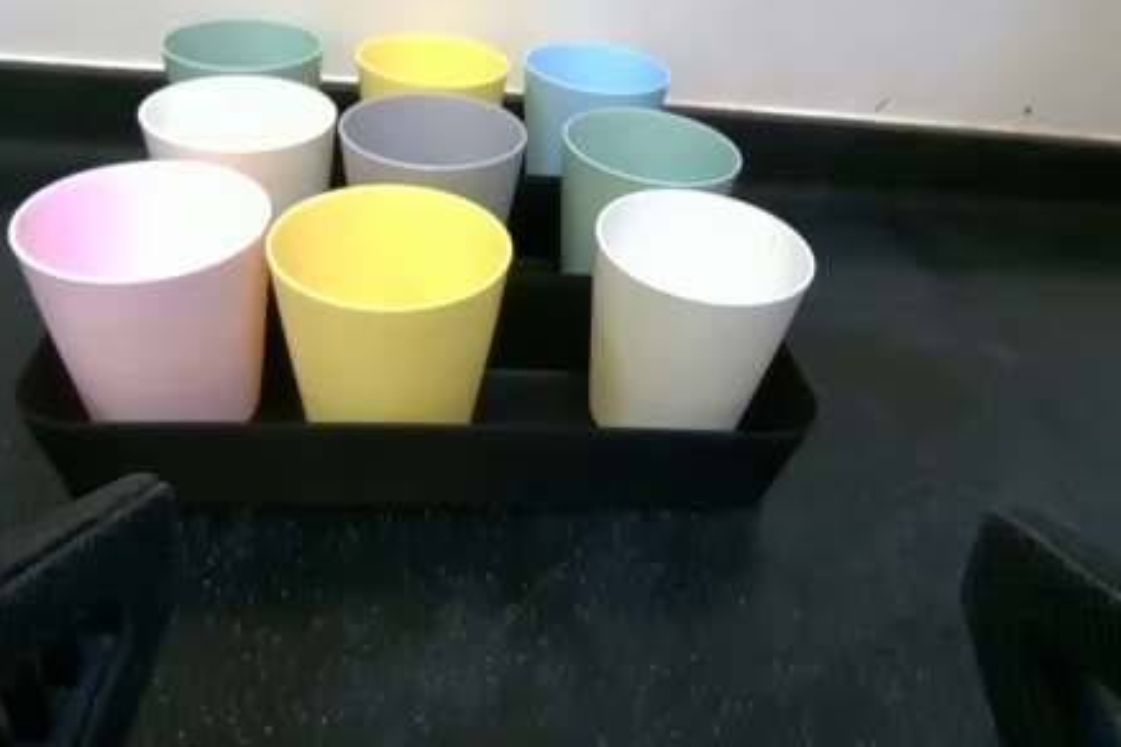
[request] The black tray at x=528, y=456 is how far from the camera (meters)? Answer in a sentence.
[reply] The black tray at x=528, y=456 has a depth from the camera of 0.282 meters.
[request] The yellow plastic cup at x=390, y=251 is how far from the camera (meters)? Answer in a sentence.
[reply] The yellow plastic cup at x=390, y=251 has a depth from the camera of 0.314 meters.
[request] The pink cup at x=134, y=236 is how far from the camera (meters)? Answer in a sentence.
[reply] The pink cup at x=134, y=236 has a depth from the camera of 0.302 meters.
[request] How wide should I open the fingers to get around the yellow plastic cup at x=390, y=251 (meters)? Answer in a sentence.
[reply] The width across the yellow plastic cup at x=390, y=251 works out to 0.068 meters.
